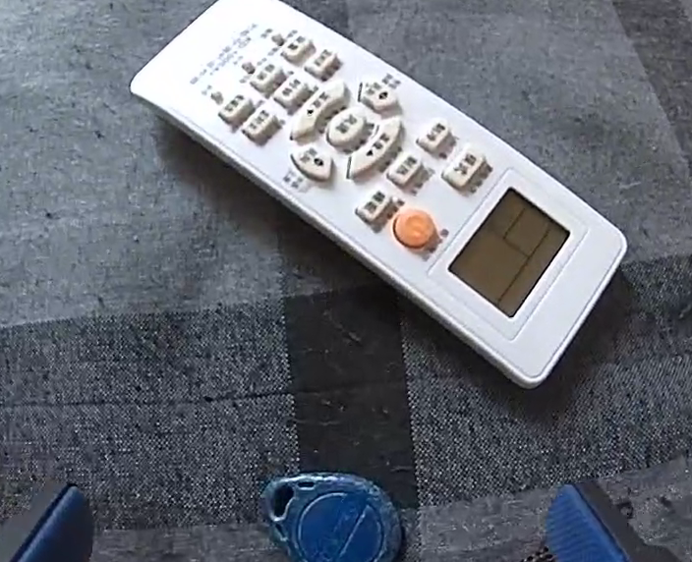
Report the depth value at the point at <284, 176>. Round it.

14 cm

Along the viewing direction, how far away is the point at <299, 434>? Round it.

14 cm

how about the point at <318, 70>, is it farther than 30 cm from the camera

No

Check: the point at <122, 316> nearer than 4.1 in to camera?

No

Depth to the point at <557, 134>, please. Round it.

16 cm

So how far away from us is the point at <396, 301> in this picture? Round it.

15 cm

